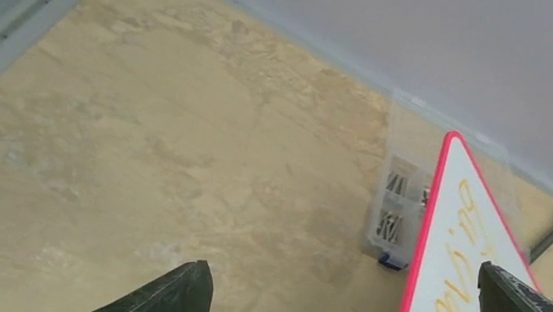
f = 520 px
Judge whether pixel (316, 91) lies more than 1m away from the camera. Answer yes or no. No.
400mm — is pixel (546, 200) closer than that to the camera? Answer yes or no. No.
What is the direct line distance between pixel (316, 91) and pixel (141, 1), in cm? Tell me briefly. Pixel (316, 91) and pixel (141, 1) sit about 22.7cm from each other.
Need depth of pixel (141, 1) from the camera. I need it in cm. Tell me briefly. Seen from the camera, pixel (141, 1) lies at a depth of 64.7cm.
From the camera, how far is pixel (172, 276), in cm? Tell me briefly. Pixel (172, 276) lies at roughly 13.3cm from the camera.
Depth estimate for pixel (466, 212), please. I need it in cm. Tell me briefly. The estimated depth of pixel (466, 212) from the camera is 43.0cm.
